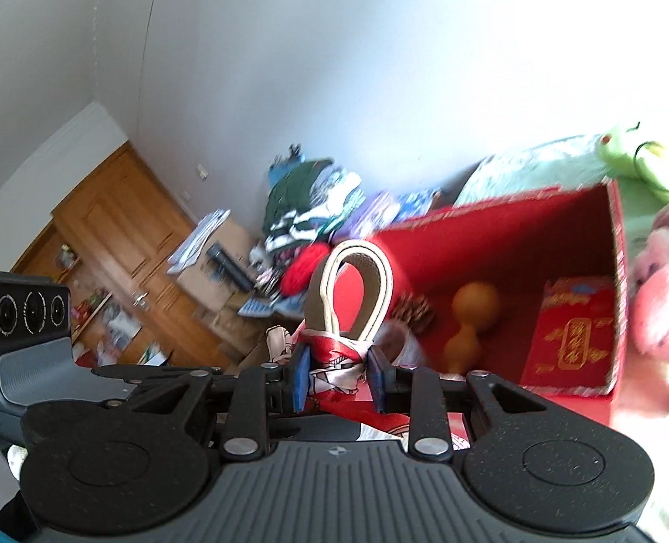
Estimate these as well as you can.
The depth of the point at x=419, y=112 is 28.5 in.
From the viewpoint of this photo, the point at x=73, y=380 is 5.0 in away.
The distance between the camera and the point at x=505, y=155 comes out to 24.8 in.
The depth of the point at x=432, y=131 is 29.3 in.
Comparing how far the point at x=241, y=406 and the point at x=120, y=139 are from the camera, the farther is the point at x=120, y=139.
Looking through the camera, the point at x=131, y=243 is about 88.9 in away.
